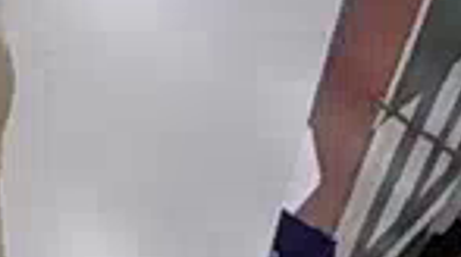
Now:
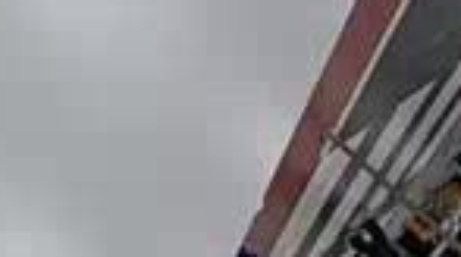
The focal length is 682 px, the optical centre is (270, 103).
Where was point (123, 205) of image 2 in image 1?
[149, 119]
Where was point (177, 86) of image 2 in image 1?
out of view
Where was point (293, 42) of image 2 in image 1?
out of view
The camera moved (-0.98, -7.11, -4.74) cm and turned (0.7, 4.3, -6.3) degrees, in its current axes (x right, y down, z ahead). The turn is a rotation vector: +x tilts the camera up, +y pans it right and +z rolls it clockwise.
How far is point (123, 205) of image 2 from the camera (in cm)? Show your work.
In image 1: (149, 119)
Lens distortion: small
With the camera's turn undone = (149, 119) rotated by (-0.7, -4.3, 6.3) degrees = (94, 111)
Parallax in y = 111 - 205 = -94 px
Pixels from centre = 111 - 103 = 8 px
Depth = (focal length * move down - pixels from centre * move ahead) / parallax = (682 * (-7.11) - 8 * (-4.74)) / (-94) = (-4849.02 - (-37.92)) / (-94) = -4811.1 / (-94) = 51.2 cm
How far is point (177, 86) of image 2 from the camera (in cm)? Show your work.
In image 1: out of view, so can't triangulate
Estimated depth ~ 45.3 cm
